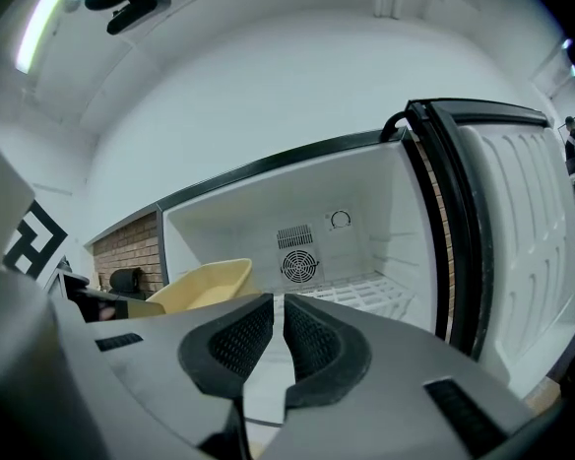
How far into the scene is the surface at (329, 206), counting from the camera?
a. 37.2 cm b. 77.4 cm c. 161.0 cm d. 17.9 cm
a. 37.2 cm
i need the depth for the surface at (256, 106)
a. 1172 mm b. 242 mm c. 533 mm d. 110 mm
c. 533 mm
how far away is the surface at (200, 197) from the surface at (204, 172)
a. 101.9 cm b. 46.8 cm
b. 46.8 cm
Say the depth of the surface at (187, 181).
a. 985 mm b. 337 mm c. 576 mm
c. 576 mm
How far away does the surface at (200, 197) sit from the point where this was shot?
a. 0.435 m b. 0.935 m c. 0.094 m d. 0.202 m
d. 0.202 m
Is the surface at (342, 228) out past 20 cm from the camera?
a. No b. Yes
b. Yes
